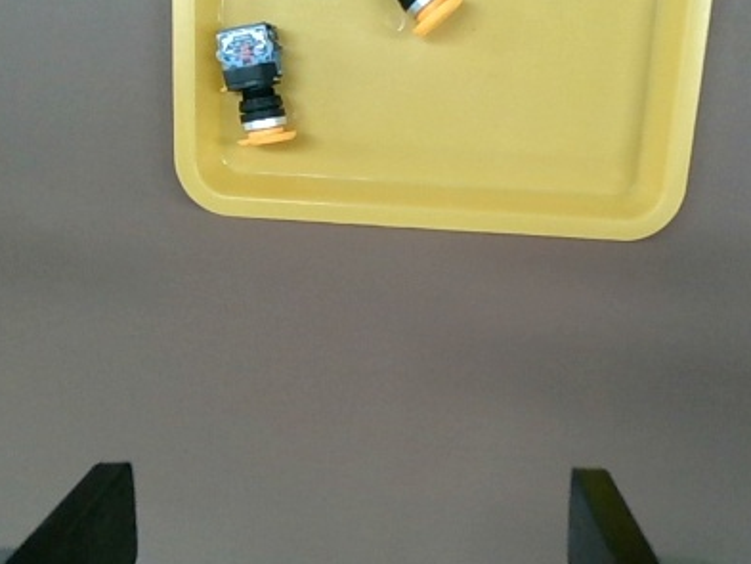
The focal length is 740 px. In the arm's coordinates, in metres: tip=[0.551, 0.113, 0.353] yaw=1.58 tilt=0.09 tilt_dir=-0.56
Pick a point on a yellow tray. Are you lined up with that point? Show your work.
Yellow tray: pixel (541, 117)
Spot straight below the gripper: (411, 207)
Error right in the image ≈ 0.089 m
Error up in the image ≈ 0.057 m
Image right, in the arm's axes = (cos(yaw), sin(yaw)) = (cos(1.58), sin(1.58)) = (-0.009, 1.000)
Image up, in the arm's axes = (-sin(yaw), cos(yaw)) = (-1.000, -0.009)
Move = error right × image right + error up × image up = 0.089 × (-0.009, 1.000) + 0.057 × (-1.000, -0.009) = (-0.058, 0.088) m
Goal = tip + move = (0.551, 0.113) + (-0.058, 0.088) = (0.493, 0.201) m
Distance to move = √((-0.058)² + 0.088²) = 0.105 m
Lined up (within 0.02 m)? 0.105 ≥ 0.02, so no
